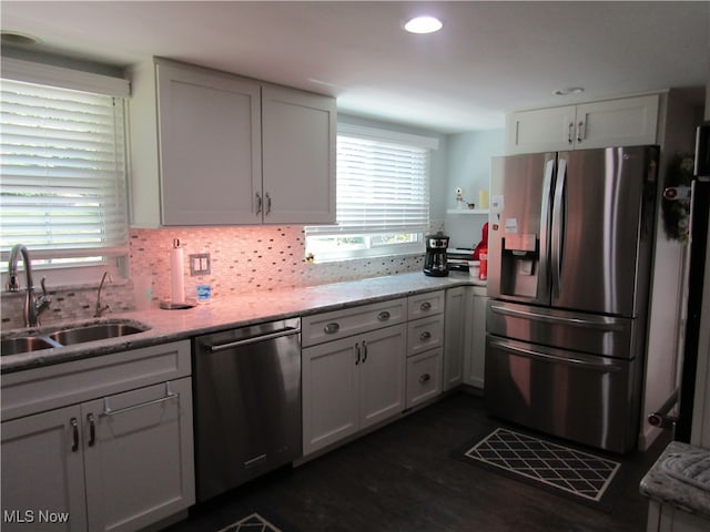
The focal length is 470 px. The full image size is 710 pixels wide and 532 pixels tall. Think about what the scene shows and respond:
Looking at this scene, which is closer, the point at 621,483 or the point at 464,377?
the point at 621,483

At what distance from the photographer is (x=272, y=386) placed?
2455mm

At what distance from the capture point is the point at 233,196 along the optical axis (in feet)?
8.53

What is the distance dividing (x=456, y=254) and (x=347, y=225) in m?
1.13

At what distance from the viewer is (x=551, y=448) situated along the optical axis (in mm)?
2971

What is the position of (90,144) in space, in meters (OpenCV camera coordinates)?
(-1.35, -0.62, 2.41)

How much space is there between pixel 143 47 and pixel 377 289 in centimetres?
196

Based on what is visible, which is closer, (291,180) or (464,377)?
(291,180)

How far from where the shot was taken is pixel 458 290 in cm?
369

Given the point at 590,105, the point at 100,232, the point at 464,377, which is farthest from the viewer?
the point at 464,377

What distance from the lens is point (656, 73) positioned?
2457mm

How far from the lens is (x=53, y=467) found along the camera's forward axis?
178cm

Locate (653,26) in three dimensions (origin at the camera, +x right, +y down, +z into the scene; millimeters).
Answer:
(1166, -936, 1846)

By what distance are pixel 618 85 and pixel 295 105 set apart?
73.3 inches

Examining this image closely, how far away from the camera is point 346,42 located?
2.06 metres

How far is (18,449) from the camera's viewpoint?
170 cm

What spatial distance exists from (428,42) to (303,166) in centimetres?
114

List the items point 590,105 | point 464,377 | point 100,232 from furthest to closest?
point 464,377
point 590,105
point 100,232

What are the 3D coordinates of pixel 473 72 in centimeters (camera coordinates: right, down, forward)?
(62, -101, 248)

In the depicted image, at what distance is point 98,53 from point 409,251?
2.87 metres

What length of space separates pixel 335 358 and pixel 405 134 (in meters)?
2.13

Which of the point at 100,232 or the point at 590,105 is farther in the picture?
the point at 590,105

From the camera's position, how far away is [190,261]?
9.04 ft
